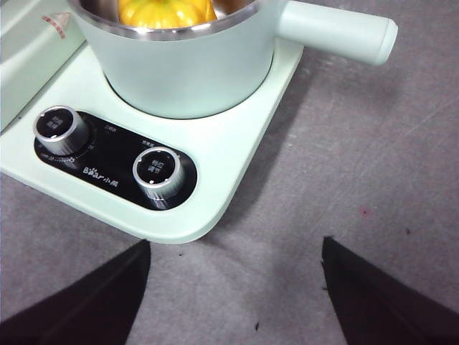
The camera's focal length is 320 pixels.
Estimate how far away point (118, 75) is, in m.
0.24
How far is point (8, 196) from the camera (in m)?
0.29
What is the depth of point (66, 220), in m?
0.28
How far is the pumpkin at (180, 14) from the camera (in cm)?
25.3
